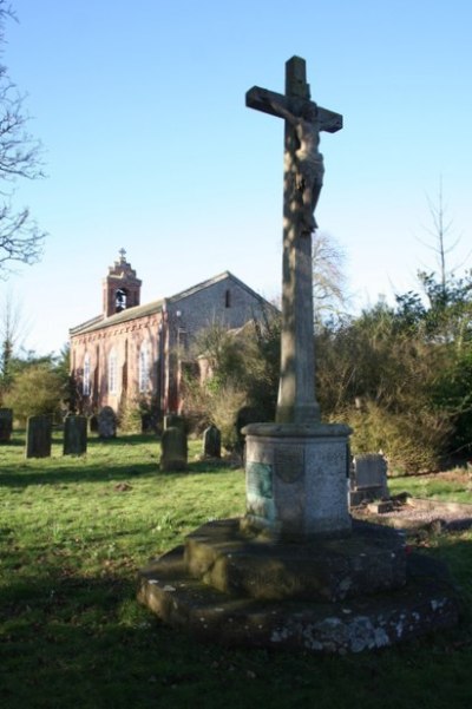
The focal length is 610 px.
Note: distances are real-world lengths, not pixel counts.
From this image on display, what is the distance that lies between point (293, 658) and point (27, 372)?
32.1 metres

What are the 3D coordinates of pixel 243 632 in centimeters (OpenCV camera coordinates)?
(5, 193, 421)

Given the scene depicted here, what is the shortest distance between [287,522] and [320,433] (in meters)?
0.80

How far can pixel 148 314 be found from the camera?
3316cm

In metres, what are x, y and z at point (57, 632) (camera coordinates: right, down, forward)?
(-1.36, 2.11, 4.60)

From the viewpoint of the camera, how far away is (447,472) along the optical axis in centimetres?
1371

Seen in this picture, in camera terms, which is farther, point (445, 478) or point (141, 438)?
point (141, 438)

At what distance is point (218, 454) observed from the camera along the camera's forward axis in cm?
1742

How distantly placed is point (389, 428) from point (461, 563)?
25.0 feet

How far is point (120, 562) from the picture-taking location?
6.60m

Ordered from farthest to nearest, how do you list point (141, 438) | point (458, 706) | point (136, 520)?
point (141, 438), point (136, 520), point (458, 706)

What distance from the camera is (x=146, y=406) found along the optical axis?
3169 centimetres

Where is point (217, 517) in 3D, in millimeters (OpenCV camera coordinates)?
(-264, 2348, 8742)

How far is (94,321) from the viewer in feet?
149

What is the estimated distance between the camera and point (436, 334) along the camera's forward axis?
16.7 meters

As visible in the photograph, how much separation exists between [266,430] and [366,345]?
10.5 metres

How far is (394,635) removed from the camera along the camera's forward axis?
4.30 m

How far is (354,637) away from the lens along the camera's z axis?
418 cm

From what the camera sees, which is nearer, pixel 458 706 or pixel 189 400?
pixel 458 706

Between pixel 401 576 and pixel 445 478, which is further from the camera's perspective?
pixel 445 478

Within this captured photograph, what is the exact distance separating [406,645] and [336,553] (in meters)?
0.79

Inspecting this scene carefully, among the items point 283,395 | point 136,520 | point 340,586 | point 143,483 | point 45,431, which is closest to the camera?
point 340,586

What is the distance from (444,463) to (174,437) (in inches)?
255
